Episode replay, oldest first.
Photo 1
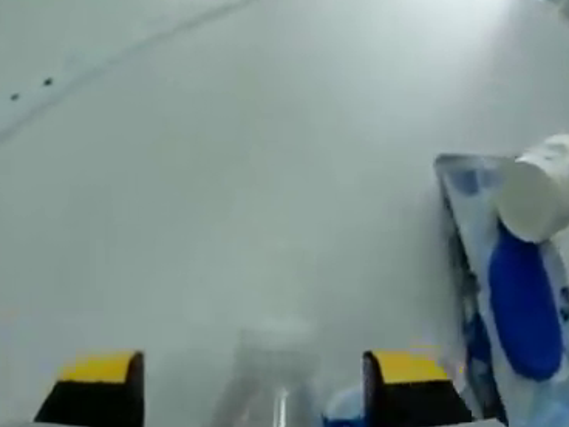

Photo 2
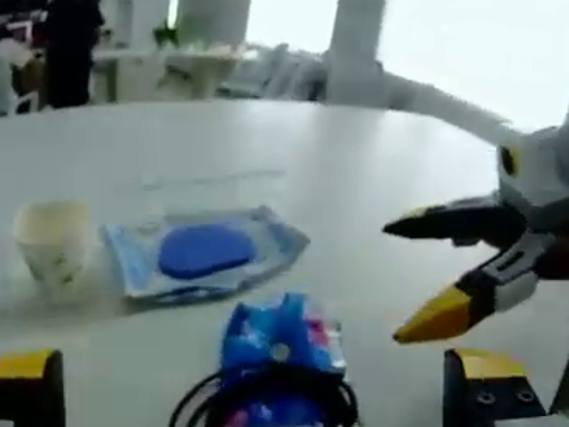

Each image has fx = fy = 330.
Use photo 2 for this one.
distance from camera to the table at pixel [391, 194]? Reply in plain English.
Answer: Relative to the camera, the table at pixel [391, 194] sits at a depth of 24 inches.
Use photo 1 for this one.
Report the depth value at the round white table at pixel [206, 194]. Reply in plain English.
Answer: The round white table at pixel [206, 194] is at a depth of 7 inches.
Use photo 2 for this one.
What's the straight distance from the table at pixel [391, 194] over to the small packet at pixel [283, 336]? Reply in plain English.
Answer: The estimated distance from the small packet at pixel [283, 336] to the table at pixel [391, 194] is 17 inches.
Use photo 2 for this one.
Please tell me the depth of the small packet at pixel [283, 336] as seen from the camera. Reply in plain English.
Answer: The scene depth at the small packet at pixel [283, 336] is 10 inches.
